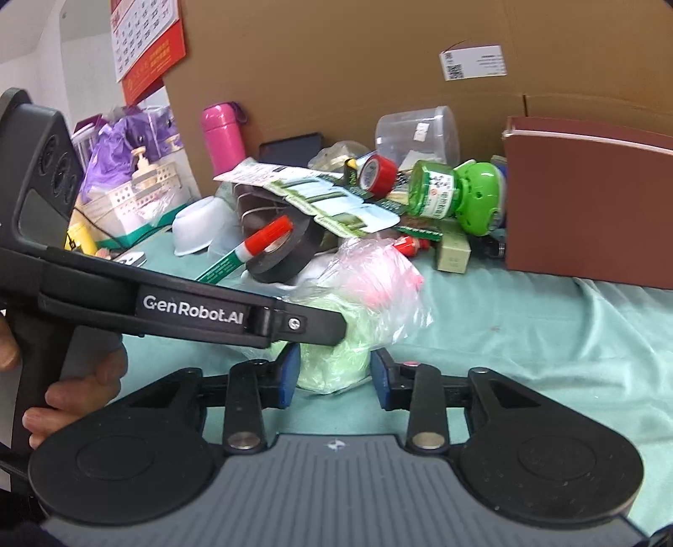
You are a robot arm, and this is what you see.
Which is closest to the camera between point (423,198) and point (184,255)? That would be point (423,198).
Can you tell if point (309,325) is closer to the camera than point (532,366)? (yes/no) Yes
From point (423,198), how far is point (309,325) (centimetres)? About 15.0 centimeters, straight-line.
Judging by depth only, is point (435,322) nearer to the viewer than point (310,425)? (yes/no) No
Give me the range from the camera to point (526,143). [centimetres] Depth: 16.4 centimeters.
